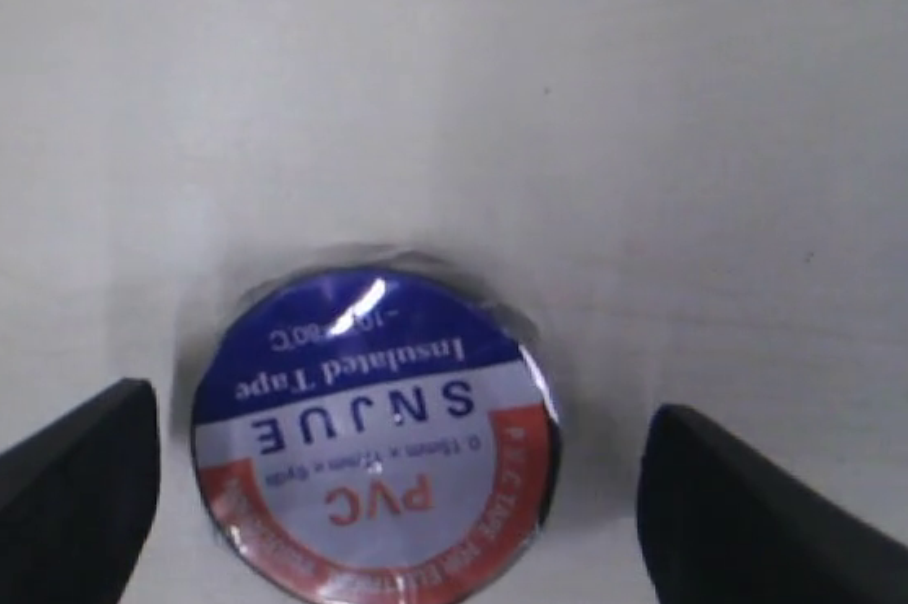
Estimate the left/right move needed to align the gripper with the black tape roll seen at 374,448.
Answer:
0.3 cm to the left to line up with the black tape roll seen at 374,448.
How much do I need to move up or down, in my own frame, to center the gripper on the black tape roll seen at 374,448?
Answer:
Just 0.9 cm up.
